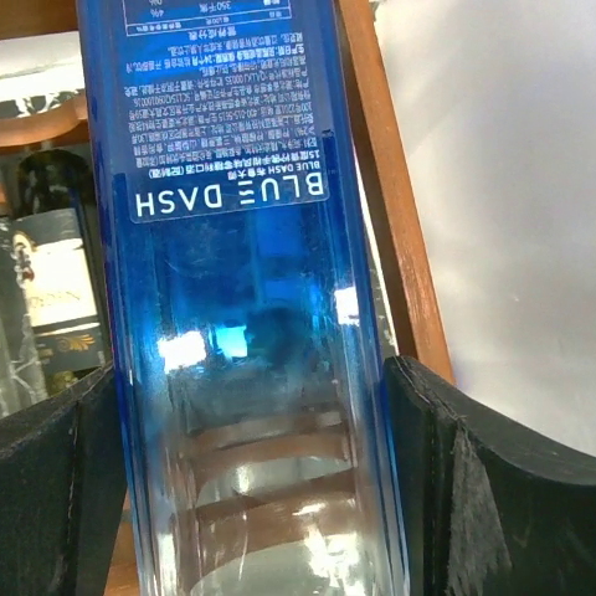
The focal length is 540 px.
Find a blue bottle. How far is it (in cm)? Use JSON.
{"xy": [256, 419], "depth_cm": 12.5}
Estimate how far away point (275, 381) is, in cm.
12.6
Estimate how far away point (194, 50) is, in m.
0.13
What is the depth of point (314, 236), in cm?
13.0
